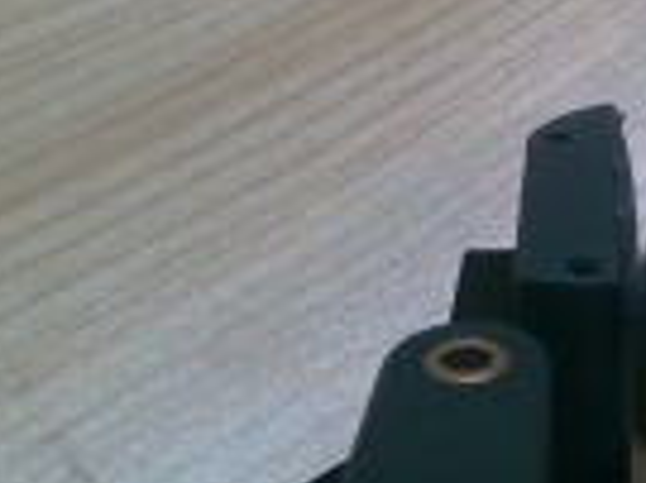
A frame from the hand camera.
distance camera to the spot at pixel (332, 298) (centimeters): 11
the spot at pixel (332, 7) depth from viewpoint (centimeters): 13
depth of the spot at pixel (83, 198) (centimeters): 12
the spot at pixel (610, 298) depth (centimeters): 7
